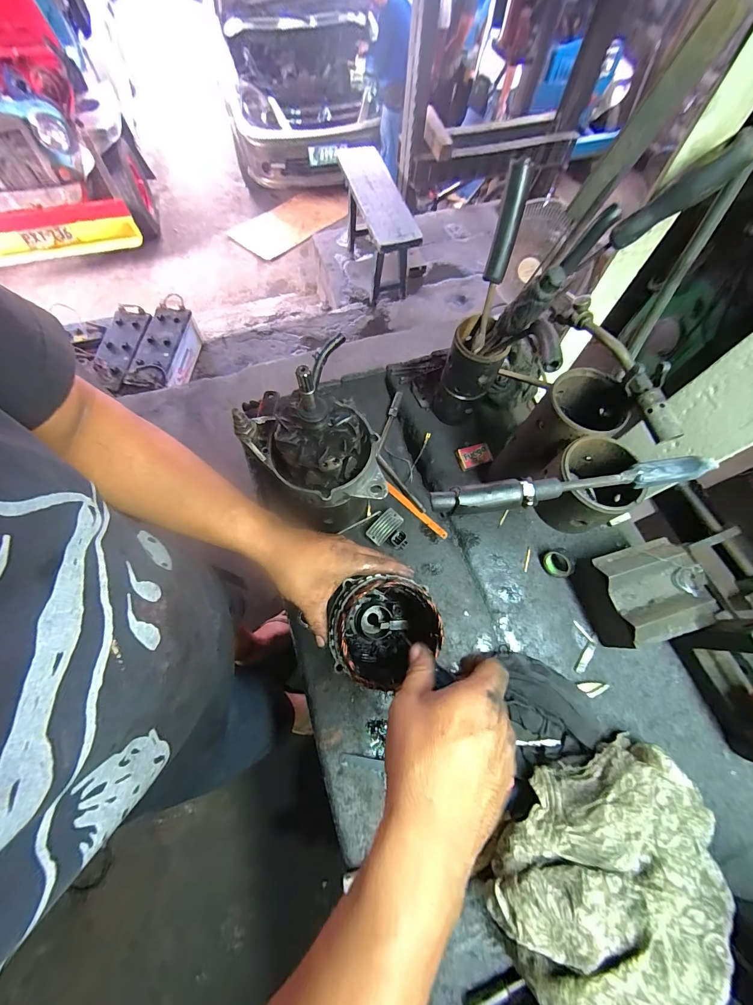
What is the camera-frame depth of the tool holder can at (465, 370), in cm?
58.6
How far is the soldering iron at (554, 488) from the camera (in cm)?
35.1
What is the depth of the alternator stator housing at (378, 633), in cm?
44.5
